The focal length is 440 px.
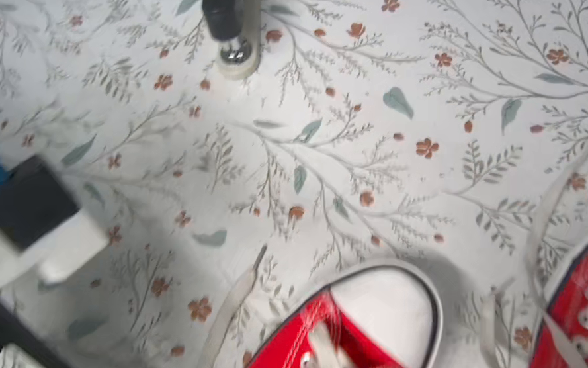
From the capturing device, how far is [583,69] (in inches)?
13.59

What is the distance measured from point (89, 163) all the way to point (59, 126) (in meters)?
0.050

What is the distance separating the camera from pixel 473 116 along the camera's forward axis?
343 mm

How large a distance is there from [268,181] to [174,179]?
0.076m

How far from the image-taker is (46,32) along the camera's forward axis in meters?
0.466

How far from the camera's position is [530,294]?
278 mm

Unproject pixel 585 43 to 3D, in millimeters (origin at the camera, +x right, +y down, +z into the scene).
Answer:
(243, -108, 356)

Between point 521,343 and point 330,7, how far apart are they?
30.9cm

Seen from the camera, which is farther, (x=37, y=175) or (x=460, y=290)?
(x=460, y=290)

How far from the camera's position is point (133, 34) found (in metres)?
0.445

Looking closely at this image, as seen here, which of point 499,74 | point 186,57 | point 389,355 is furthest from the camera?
point 186,57

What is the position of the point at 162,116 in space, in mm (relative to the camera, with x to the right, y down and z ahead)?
(-110, -52, 395)

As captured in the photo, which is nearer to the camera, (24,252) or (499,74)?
(24,252)

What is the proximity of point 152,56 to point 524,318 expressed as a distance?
37.0cm

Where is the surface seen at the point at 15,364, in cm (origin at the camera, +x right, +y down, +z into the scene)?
(-19.1, 11.8, 32.0)

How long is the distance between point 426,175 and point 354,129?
0.068m

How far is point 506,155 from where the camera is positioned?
32.4 centimetres

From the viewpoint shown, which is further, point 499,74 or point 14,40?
point 14,40

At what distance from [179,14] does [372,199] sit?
25.8 centimetres

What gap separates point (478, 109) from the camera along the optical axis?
0.346m

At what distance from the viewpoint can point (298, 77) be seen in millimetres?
390

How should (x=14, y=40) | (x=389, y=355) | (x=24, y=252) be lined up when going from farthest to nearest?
1. (x=14, y=40)
2. (x=389, y=355)
3. (x=24, y=252)

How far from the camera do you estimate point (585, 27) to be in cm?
36.2
